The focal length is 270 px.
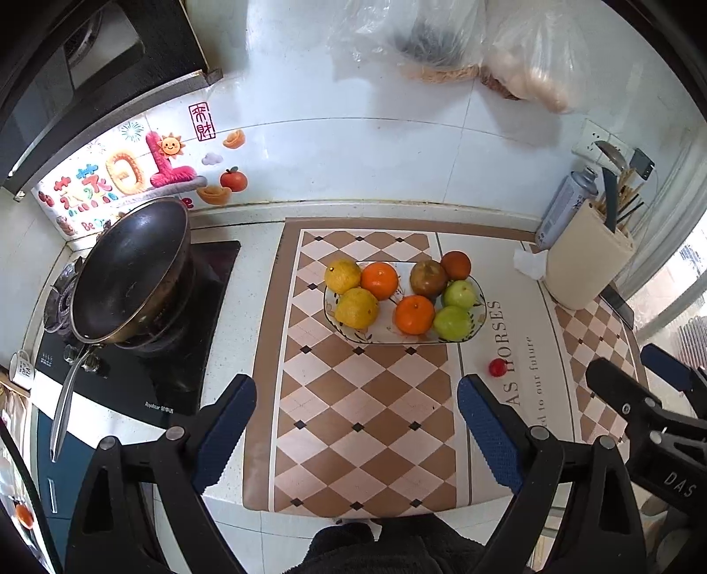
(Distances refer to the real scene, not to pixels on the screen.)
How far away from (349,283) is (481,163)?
1.189ft

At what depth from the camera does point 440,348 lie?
0.427 m

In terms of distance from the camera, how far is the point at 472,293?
1.341 ft

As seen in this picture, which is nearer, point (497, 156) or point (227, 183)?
point (497, 156)

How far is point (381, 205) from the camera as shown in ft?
1.800

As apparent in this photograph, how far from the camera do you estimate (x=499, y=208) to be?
0.548 meters

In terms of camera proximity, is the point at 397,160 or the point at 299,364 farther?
the point at 397,160

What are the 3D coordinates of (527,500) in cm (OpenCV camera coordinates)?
(4.2, 5.0, 4.3)

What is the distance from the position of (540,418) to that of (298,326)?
45.4 centimetres

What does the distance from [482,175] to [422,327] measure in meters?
0.351

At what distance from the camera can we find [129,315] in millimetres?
387

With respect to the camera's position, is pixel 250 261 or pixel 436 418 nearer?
pixel 436 418

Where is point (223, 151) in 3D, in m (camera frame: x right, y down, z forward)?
(-0.258, -0.289, 0.424)

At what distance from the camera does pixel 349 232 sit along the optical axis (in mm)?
560

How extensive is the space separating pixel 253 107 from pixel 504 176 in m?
0.511

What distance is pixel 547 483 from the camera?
0.150ft

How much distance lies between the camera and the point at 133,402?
1.144 feet
